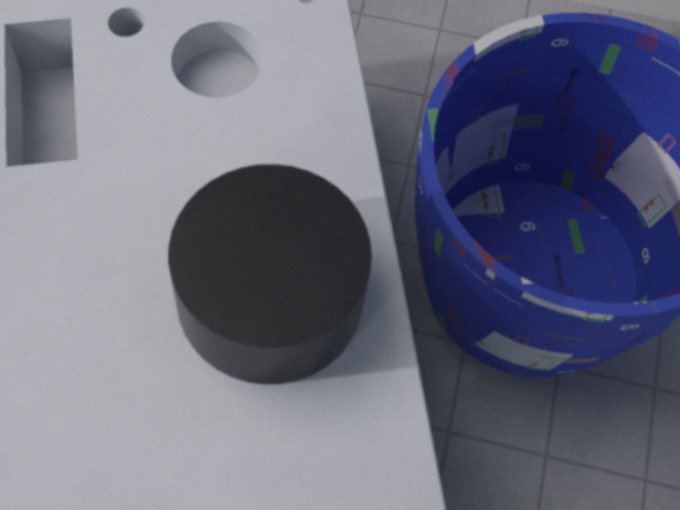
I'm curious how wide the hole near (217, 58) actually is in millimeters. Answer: 23 mm.
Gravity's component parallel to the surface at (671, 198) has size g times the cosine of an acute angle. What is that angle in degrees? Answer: 10°.
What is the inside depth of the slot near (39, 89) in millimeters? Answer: 21 mm.
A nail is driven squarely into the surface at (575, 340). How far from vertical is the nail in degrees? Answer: 85°.
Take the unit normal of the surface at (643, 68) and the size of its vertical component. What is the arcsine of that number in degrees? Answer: 4°.
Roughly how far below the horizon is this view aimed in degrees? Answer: 64°.
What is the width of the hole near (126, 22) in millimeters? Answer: 9 mm.
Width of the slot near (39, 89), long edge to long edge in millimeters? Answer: 17 mm.
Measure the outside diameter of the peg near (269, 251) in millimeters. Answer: 42 mm.
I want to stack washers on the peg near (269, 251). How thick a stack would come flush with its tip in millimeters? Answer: 23 mm.
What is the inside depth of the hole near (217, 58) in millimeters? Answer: 12 mm.
